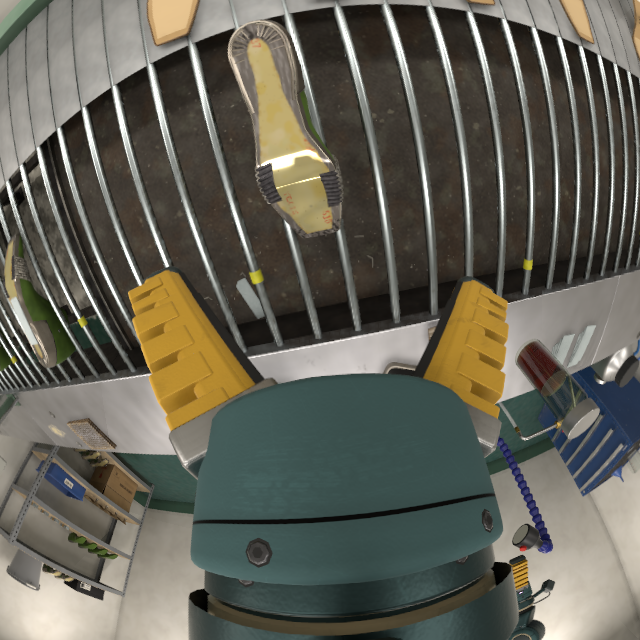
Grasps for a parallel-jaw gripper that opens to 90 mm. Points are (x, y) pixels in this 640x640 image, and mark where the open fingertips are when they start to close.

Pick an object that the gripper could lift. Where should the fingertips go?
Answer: [[247, 143], [327, 126]]

